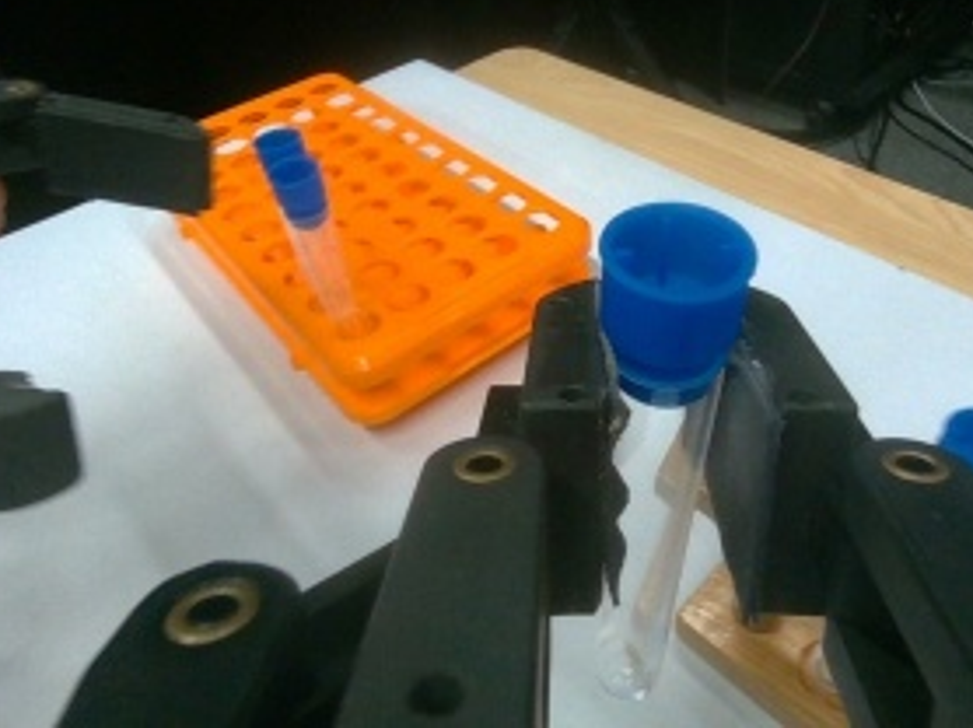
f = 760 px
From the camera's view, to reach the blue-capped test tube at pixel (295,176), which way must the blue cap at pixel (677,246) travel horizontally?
Left.
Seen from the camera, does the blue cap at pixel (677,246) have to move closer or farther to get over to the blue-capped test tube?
Farther.
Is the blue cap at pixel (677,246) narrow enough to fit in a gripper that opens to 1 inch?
Yes.
